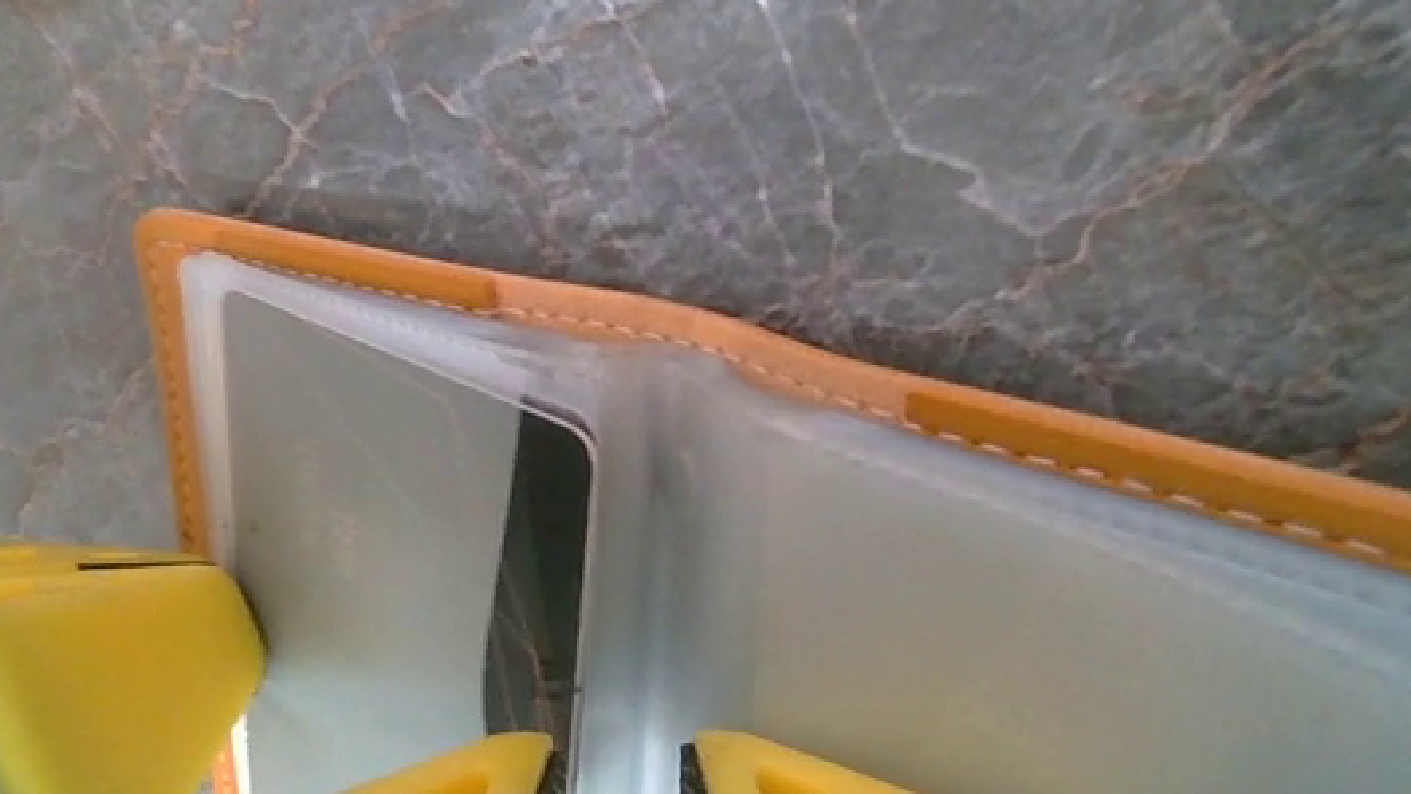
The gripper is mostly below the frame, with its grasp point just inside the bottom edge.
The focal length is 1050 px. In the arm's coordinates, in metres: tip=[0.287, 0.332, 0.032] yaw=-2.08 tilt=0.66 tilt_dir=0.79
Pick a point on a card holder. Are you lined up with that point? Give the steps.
Card holder: at (1039, 449)
Spot straight below the gripper: (647, 757)
Error right in the image: about 0.030 m
Error up in the image: about 0.035 m
Image right, in the arm's axes = (cos(yaw), sin(yaw)) = (cos(-2.08), sin(-2.08)) = (-0.487, -0.873)
Image up, in the arm's axes = (-sin(yaw), cos(yaw)) = (0.873, -0.487)
Move = error right * image right + error up * image up = 0.030 * (-0.487, -0.873) + 0.035 * (0.873, -0.487) = (0.016, -0.043) m
New position = tip + move = (0.287, 0.332) + (0.016, -0.043) = (0.303, 0.289) m
Length of the move = sqrt(0.016^2 + (-0.043)^2) = 0.046 m
Lined up (within 0.02 m)? 0.046 >= 0.02, so no
